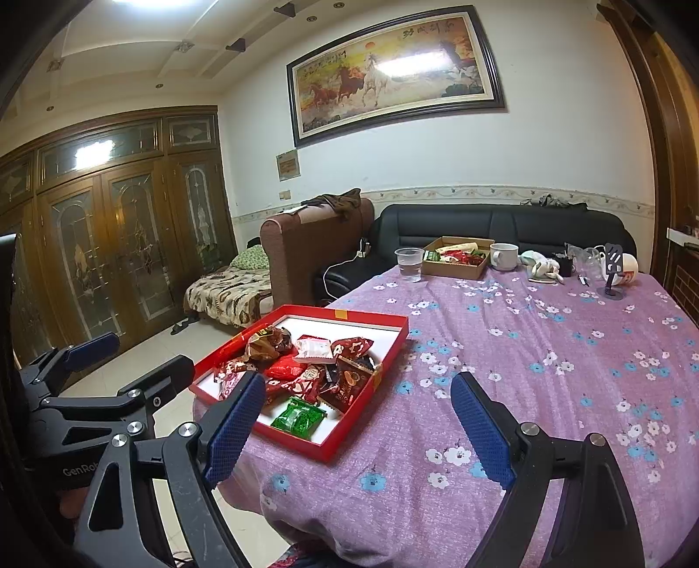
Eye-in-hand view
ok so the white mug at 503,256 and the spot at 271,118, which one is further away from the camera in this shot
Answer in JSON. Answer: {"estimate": "spot at 271,118"}
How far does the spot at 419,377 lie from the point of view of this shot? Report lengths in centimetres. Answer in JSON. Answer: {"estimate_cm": 34.0}
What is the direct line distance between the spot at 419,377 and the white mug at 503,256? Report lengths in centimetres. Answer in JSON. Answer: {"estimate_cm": 49.1}
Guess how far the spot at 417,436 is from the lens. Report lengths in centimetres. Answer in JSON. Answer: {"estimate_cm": 24.8}
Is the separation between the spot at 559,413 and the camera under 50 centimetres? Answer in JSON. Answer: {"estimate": true}
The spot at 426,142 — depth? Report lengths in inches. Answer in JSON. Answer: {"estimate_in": 66.9}
